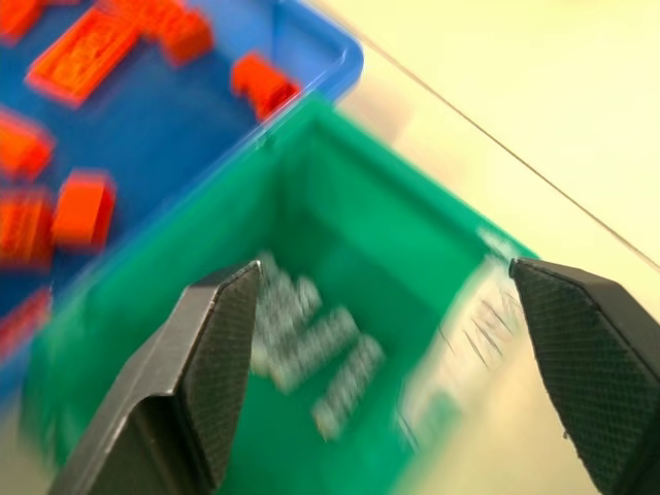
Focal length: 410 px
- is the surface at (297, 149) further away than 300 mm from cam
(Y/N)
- N.
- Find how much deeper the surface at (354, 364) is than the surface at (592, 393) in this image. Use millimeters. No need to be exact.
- About 131 mm.
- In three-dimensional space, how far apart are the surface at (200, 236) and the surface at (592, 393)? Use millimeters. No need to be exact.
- About 144 mm.
